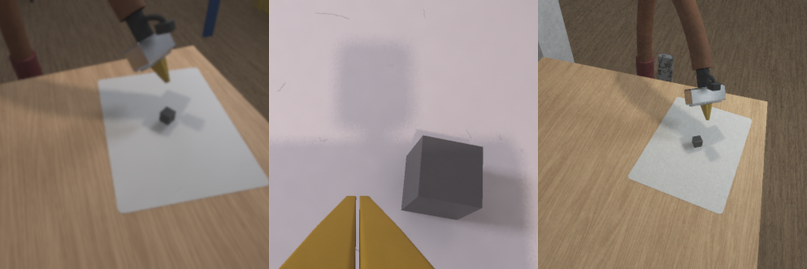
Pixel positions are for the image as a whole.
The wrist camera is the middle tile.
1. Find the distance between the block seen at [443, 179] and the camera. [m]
0.181
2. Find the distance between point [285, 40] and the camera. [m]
0.222
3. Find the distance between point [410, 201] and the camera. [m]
0.186
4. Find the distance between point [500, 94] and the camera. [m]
0.245
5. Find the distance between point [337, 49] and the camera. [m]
0.228
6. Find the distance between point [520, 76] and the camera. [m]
0.254
